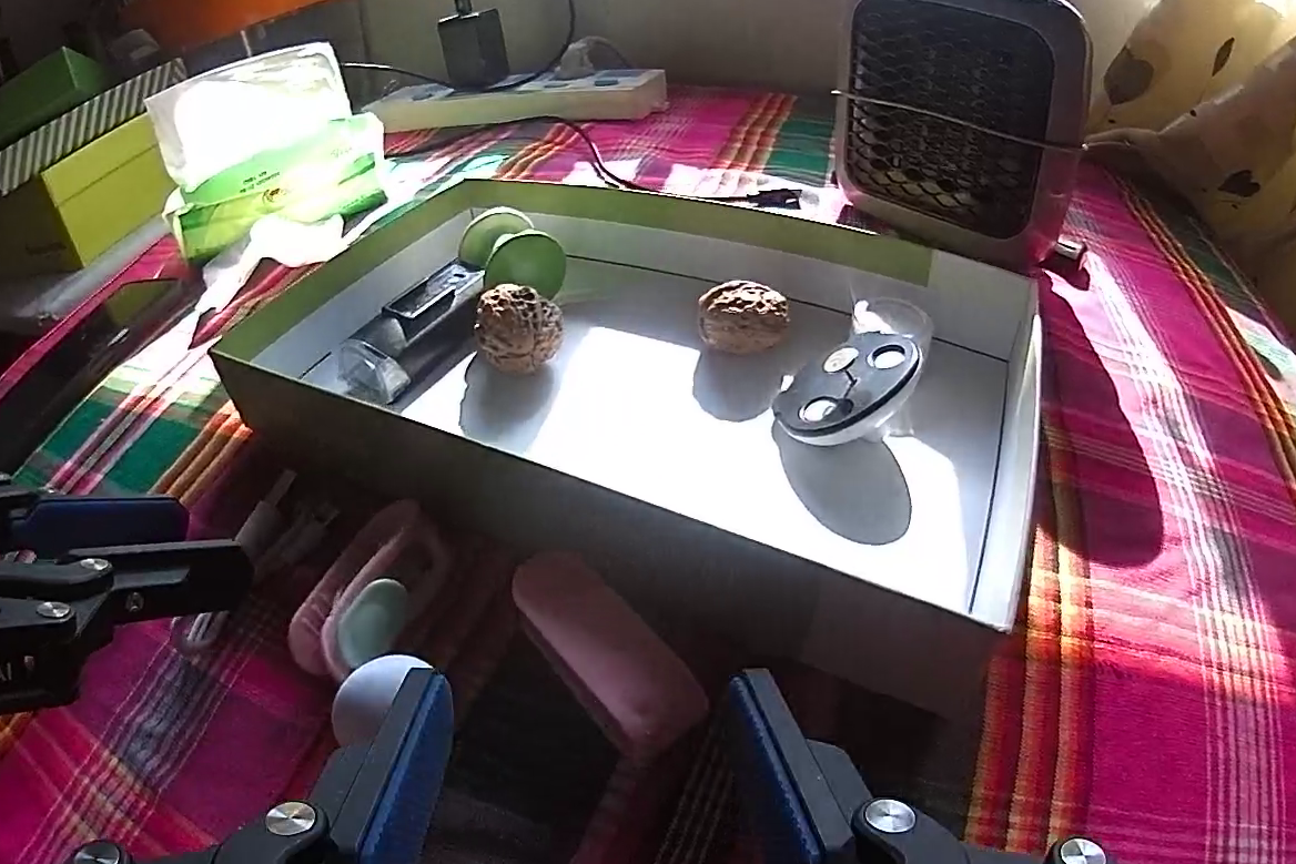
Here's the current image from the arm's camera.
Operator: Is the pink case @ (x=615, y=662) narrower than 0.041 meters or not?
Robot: yes
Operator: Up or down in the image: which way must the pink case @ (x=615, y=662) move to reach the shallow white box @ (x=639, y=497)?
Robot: up
